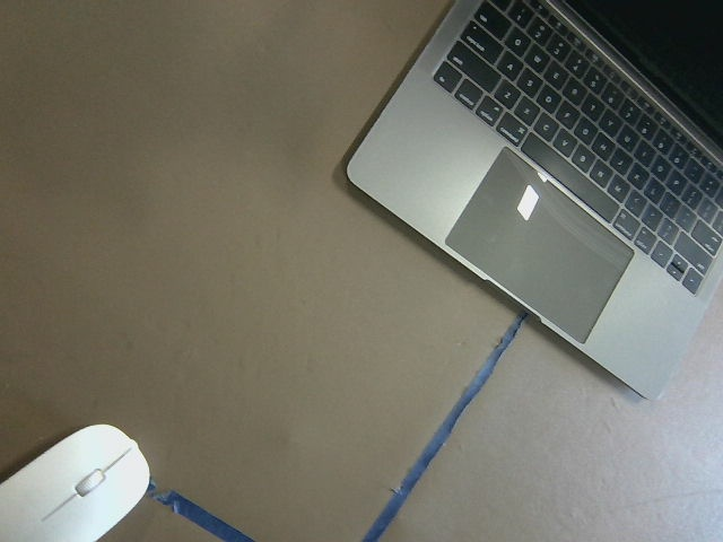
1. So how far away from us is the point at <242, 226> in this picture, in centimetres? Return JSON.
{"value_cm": 33.6}
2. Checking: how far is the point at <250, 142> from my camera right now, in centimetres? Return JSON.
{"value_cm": 33.7}
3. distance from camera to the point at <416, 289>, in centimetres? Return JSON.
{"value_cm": 36.7}
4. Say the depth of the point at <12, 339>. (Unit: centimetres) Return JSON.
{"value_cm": 30.3}
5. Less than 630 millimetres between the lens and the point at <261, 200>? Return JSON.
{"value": true}
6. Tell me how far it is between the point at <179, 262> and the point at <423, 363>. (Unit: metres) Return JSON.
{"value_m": 0.176}
